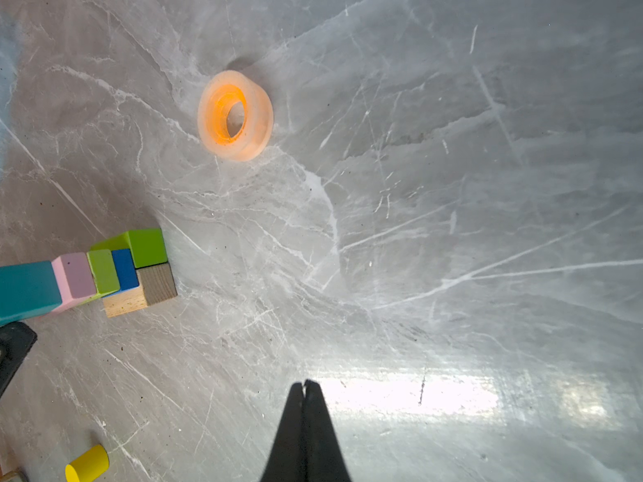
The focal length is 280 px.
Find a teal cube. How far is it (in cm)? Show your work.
Location: (17, 291)
Opposite edges: (8, 265), (23, 318)
Apparent span = √((23 − 8)² + (318 − 265)²) = 55 px
Actual span ≈ 3.2 cm
Depth = focal length × actual span ÷ apparent span = 280 × 3.2 ÷ 55 = 16.3 cm
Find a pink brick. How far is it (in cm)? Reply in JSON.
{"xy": [72, 265], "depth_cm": 18.6}
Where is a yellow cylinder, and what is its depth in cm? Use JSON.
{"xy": [82, 471], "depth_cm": 30.9}
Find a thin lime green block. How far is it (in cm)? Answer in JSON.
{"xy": [99, 257], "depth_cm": 20.0}
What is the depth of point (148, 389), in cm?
28.0
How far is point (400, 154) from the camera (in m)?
0.154
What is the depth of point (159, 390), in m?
0.271
